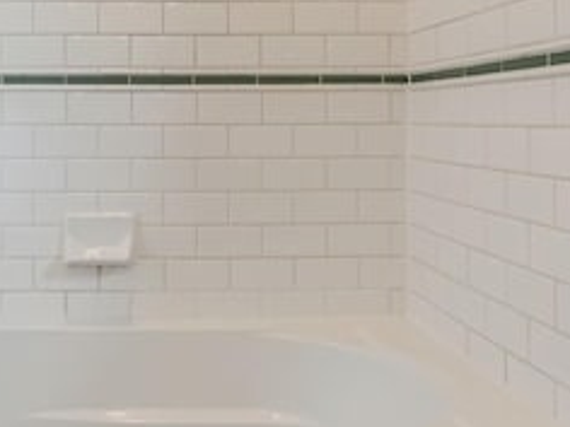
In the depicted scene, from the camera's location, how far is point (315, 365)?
2192 mm

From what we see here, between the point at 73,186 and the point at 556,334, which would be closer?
the point at 556,334

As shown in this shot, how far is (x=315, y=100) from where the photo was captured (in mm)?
2268

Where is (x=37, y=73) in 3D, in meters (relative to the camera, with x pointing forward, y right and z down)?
(2.11, -0.65, -0.37)

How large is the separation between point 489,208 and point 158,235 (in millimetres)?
852

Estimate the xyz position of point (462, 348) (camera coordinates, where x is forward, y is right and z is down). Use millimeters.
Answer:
(1993, 377, 288)

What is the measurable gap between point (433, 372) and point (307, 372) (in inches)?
16.5

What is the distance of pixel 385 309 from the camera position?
2.36m

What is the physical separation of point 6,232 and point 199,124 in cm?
59

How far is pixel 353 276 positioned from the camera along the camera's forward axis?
2.34m

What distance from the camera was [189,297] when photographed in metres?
2.27

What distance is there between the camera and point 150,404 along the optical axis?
2234 millimetres

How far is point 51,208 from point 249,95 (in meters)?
0.61

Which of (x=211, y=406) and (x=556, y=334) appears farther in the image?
(x=211, y=406)

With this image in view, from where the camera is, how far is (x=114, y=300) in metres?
2.23

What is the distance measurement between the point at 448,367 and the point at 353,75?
0.80 meters

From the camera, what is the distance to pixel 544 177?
1.57 m

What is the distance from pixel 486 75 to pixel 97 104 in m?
0.97

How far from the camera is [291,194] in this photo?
2288mm

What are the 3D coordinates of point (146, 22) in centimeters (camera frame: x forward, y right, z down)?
(215, -37, -50)
